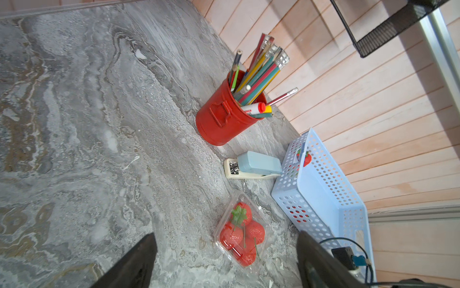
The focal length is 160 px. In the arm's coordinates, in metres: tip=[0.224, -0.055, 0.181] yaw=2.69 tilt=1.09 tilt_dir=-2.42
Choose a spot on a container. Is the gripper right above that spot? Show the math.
Container: at (243, 249)
Where the gripper would land: (149, 239)
Gap right in the picture ~ 0.135 m
Gap up in the picture ~ -0.015 m
Picture right, in the arm's axes = (cos(yaw), sin(yaw)) = (cos(2.69), sin(2.69)) = (-0.900, 0.436)
Picture up, in the arm's axes = (-sin(yaw), cos(yaw)) = (-0.436, -0.900)
Move = gap right * picture right + gap up * picture up = 0.135 * (-0.900, 0.436) + (-0.015) * (-0.436, -0.900) = (-0.115, 0.072) m
New position = tip + move = (0.224, -0.055) + (-0.115, 0.072) = (0.109, 0.017) m
Length of the move = sqrt((-0.115)**2 + 0.072**2) = 0.136 m
Lined up (within 0.02 m)? 0.136 >= 0.02, so no
